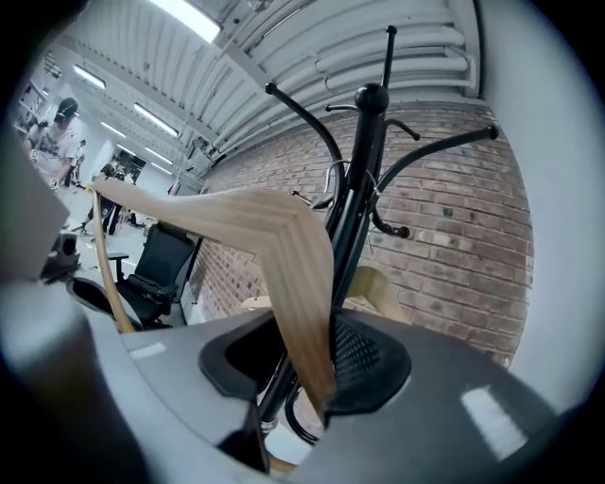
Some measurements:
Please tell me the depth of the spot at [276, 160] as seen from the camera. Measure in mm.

about 1182 mm

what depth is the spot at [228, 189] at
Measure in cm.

about 164.0 cm

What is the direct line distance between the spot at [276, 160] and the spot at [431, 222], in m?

about 1.240 m

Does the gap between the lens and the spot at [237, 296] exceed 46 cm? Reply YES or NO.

YES

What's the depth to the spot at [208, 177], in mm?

about 2933 mm

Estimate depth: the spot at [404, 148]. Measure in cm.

about 56.7 cm

